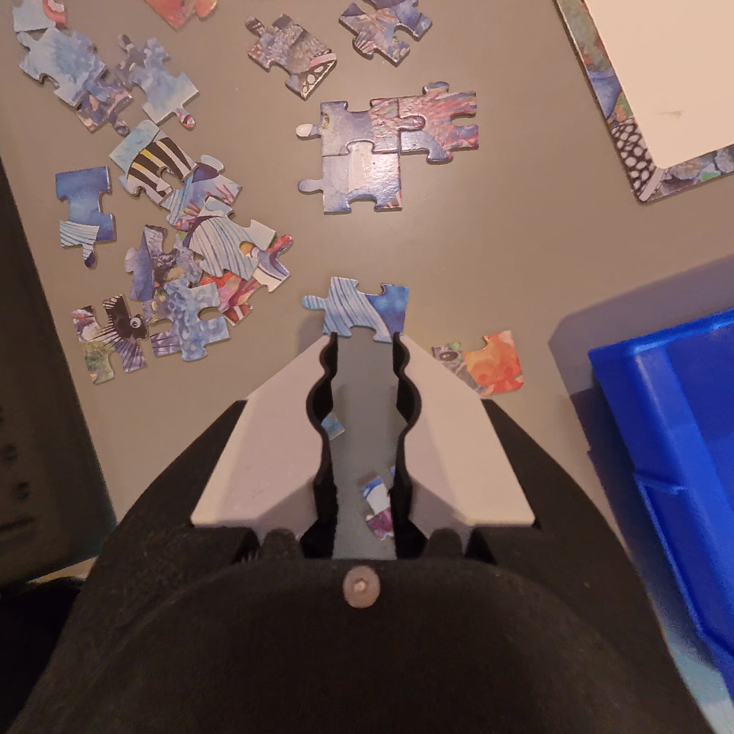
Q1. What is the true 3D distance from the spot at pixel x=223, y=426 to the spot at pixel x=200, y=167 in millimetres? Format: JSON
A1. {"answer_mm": 189}

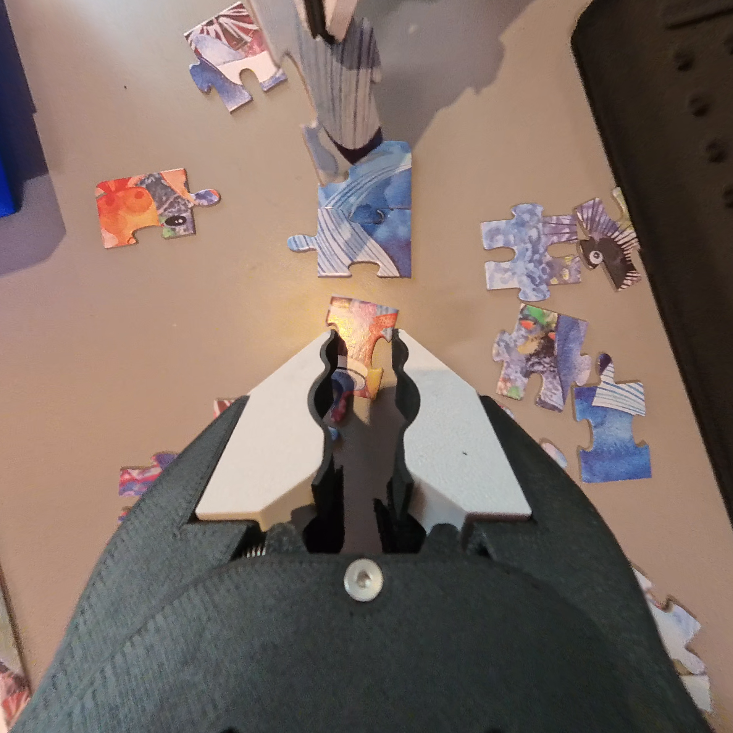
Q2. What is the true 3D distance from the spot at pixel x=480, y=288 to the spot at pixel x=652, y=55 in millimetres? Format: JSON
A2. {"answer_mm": 123}

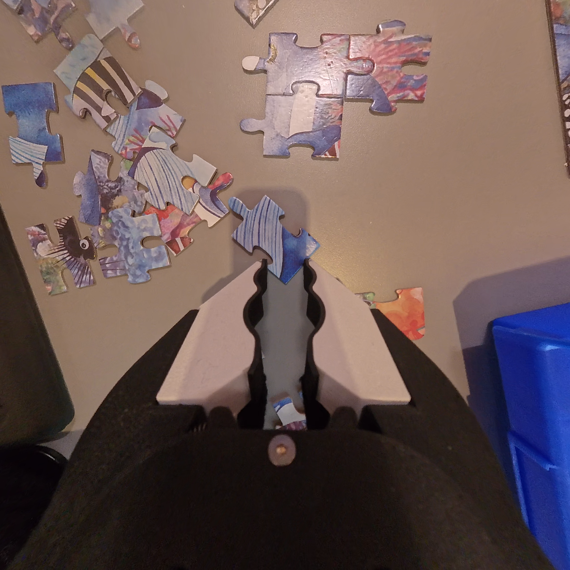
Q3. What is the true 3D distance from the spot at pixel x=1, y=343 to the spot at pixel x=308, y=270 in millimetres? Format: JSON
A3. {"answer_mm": 200}

